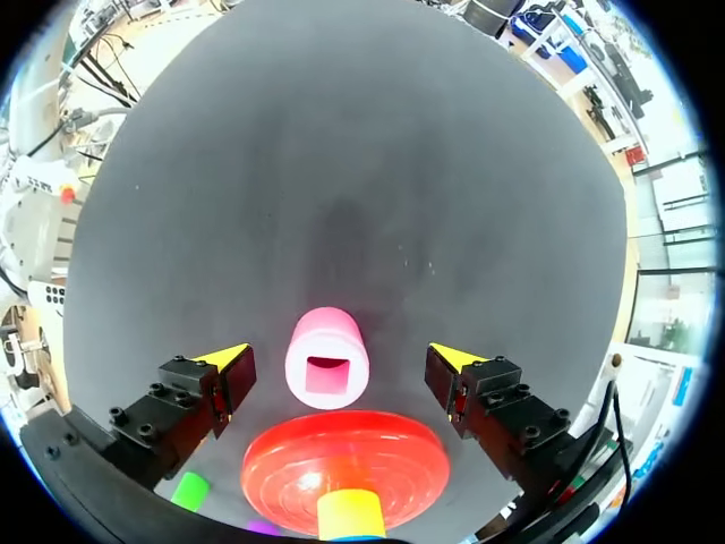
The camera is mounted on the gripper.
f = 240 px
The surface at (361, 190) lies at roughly 14.0 cm from the camera.
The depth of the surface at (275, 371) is 13.5 cm.
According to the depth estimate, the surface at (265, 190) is 13.6 cm from the camera.
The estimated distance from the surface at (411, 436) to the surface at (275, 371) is 9.8 cm.
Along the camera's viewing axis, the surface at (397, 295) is 14.0 cm out.
